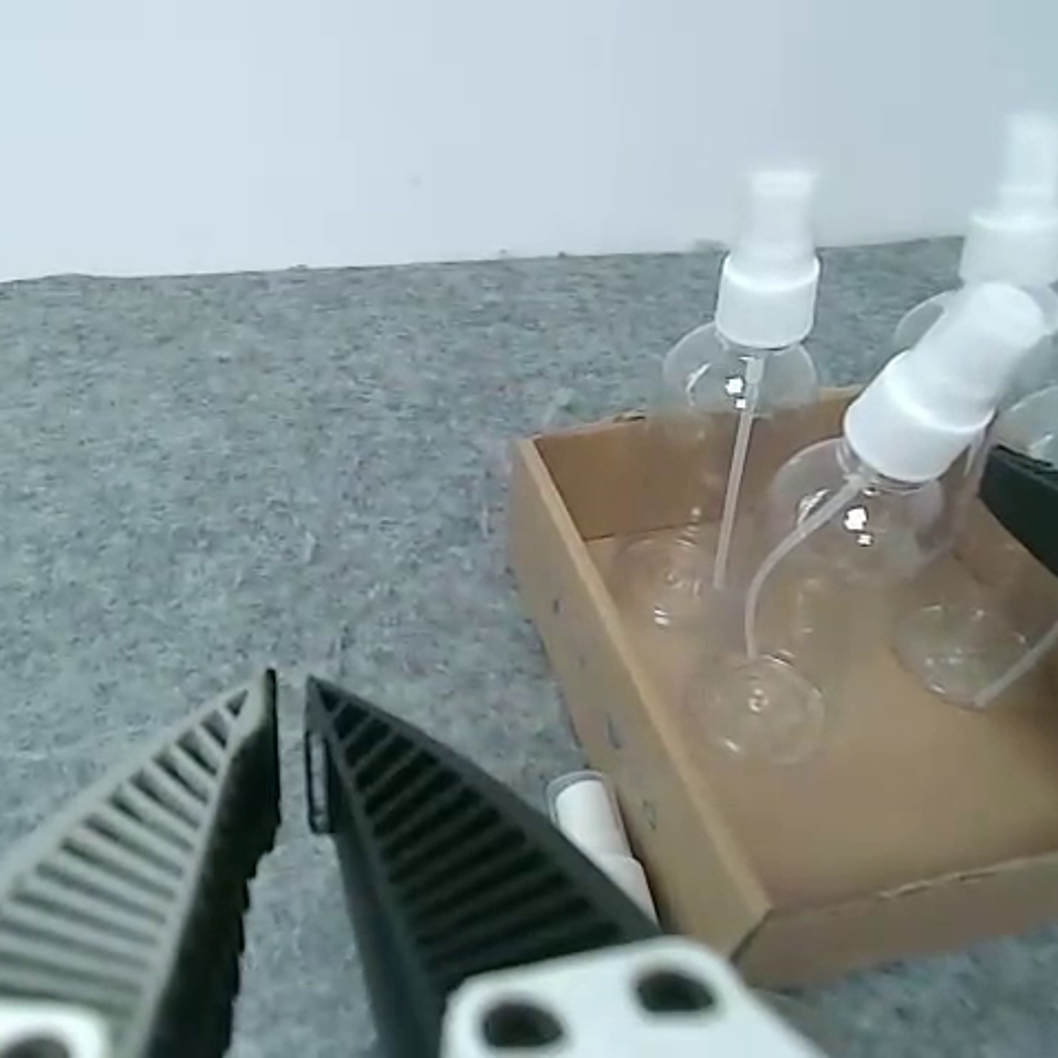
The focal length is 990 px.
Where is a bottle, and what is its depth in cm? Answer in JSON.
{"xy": [843, 527], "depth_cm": 22.5}
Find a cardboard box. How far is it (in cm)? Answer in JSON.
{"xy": [935, 827], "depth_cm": 27.3}
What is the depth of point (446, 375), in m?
0.423
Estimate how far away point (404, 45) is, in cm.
42.2
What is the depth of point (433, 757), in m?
0.111
